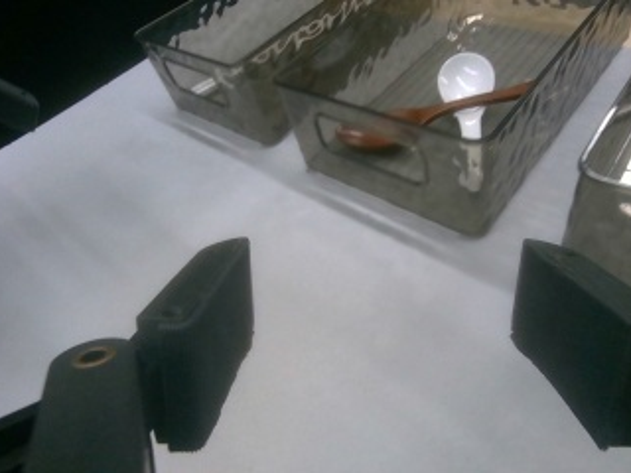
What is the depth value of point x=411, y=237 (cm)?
About 26.8 cm.

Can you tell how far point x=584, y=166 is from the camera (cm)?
Its depth is about 17.2 cm.

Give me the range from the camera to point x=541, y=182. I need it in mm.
Around 268 mm.

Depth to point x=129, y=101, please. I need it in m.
0.481 m, roughly.

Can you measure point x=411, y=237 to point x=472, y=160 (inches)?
The distance is about 2.9 in.

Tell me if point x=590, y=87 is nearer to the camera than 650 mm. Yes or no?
yes

